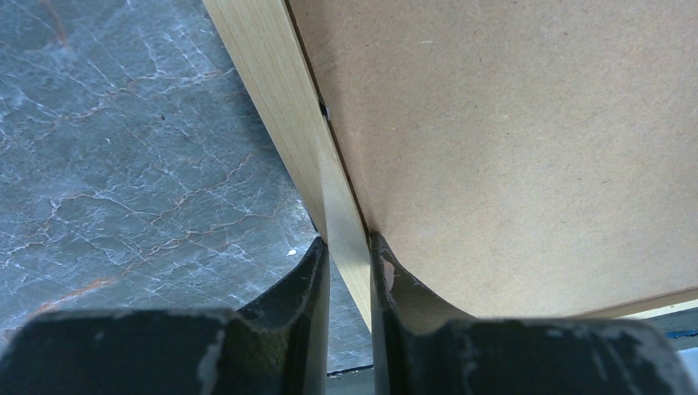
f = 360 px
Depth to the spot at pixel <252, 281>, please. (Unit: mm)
roughly 171 mm

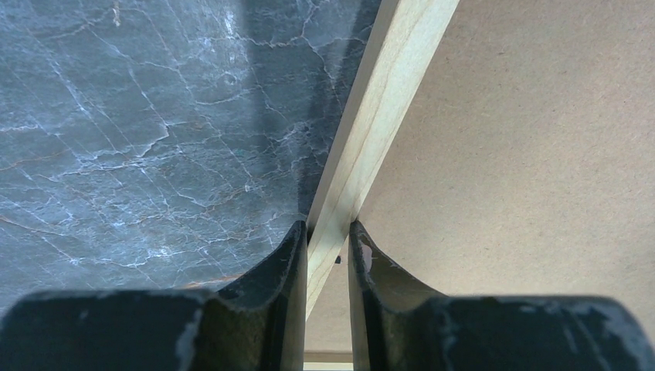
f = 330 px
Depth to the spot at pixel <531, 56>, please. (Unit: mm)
roughly 108 mm

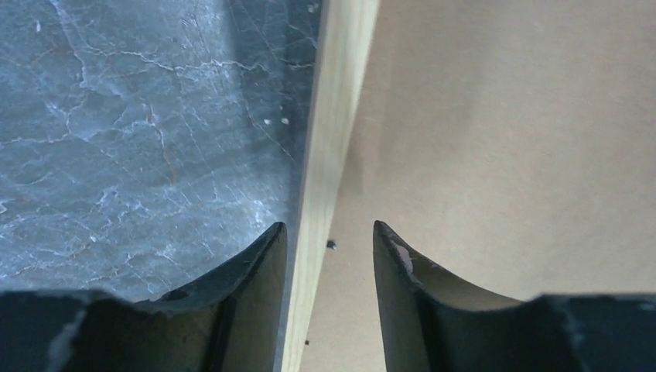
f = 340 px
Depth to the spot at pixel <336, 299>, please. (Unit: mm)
roughly 227 mm

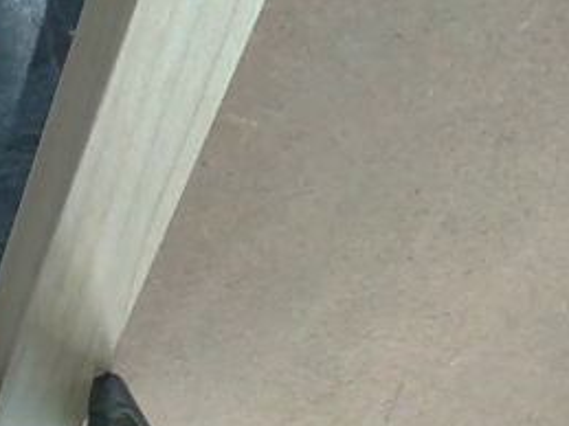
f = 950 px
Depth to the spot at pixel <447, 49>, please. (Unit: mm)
roughly 140 mm

